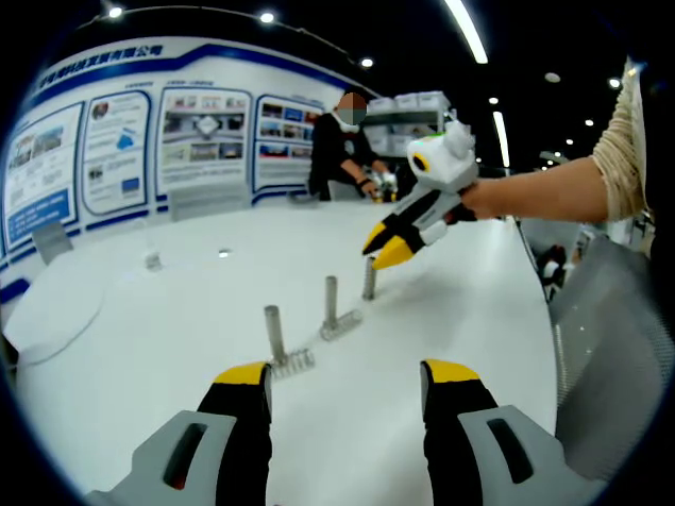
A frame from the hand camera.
more distant: the spot at [247, 208] or the spot at [502, 147]: spot at [502, 147]
distance from the spot at [223, 99] to the spot at [380, 286] (cm): 232.1
the spot at [328, 87] ↔ the spot at [502, 147] distance (cm): 306.3
the spot at [247, 208] / the spot at [260, 329] distance (cm): 98.1
camera-nearest of the spot at [380, 286] and the spot at [223, 99]: spot at [380, 286]
the spot at [328, 87] depth (cm): 241.9
